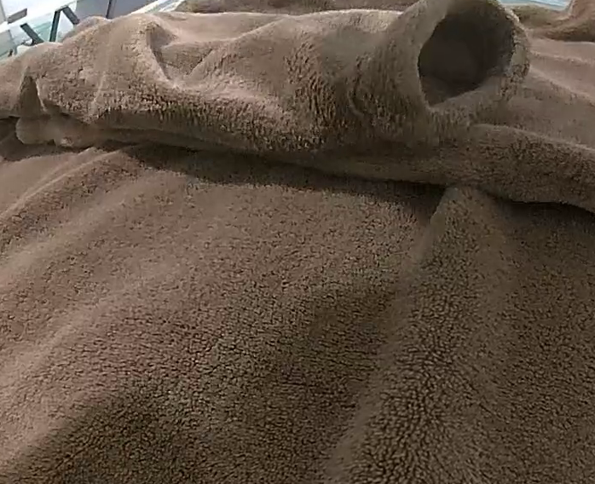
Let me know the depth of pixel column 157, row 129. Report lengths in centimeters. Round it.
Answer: 23 centimeters
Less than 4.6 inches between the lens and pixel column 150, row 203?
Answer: nope
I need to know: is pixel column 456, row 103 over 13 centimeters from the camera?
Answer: yep
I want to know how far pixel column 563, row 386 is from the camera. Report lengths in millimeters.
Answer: 113 millimeters
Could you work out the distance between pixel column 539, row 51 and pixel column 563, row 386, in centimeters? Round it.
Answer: 26 centimeters
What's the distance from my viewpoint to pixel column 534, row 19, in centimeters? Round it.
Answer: 33 centimeters
